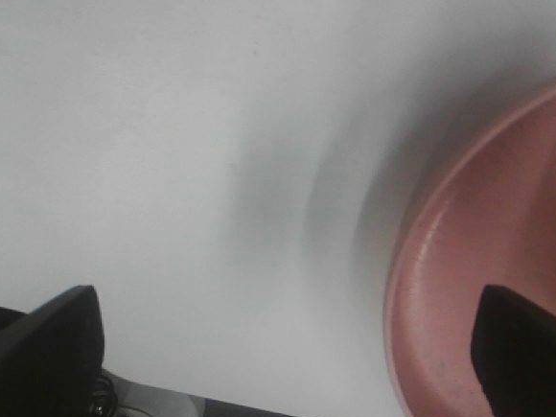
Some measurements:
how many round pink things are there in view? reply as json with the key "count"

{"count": 1}

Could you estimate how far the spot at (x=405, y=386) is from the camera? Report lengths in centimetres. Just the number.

22.2

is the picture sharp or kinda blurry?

a bit blurry and soft

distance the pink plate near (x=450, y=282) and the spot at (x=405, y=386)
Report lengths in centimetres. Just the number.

5.2

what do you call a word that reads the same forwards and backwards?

it's called a palindrome.

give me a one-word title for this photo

tabletop

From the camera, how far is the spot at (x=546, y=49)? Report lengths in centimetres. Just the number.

20.0

